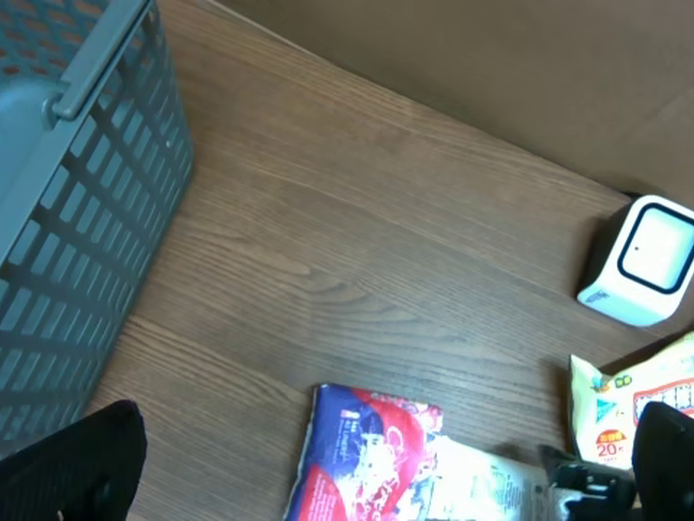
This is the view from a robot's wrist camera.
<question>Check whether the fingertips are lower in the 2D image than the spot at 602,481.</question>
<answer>no</answer>
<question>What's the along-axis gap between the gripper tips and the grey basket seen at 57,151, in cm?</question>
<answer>about 17.9cm</answer>
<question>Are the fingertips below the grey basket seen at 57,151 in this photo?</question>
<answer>yes</answer>
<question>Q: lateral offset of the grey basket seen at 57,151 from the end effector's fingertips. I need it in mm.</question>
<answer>left: 174mm</answer>
